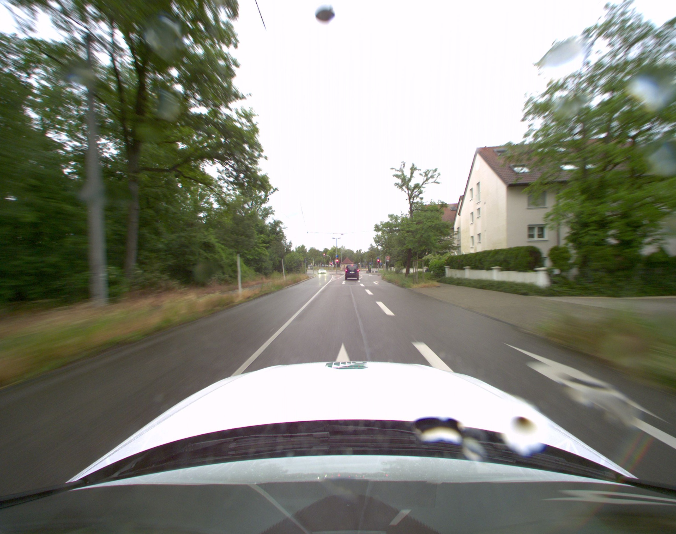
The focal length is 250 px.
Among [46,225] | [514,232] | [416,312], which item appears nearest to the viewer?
[416,312]

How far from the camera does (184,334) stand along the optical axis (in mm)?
6244

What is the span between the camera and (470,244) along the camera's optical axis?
95.7 feet

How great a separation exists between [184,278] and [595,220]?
26091 mm

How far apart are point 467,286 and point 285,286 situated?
1373cm

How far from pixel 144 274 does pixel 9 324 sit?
8.22m

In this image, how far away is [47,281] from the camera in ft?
34.2

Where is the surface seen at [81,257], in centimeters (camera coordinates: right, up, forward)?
(-1170, 34, 1132)

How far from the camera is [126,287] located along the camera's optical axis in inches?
461

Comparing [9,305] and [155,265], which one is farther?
[155,265]

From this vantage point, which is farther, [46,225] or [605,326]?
[46,225]

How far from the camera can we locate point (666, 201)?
10209mm

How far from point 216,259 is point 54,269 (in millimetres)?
12564

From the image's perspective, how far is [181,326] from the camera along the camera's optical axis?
23.8ft

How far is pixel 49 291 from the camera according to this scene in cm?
1065

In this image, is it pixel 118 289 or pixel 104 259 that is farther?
pixel 118 289

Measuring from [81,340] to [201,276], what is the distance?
1537cm

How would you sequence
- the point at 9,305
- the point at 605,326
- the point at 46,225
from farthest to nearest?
the point at 46,225 → the point at 9,305 → the point at 605,326

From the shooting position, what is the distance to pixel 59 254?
10.6m

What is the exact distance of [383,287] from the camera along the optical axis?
18.1 metres

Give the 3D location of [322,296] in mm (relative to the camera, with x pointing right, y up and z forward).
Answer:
(-1009, -1550, 12760)

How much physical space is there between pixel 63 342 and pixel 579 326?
952 cm

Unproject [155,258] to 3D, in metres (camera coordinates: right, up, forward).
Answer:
(-12.97, 0.52, 17.47)
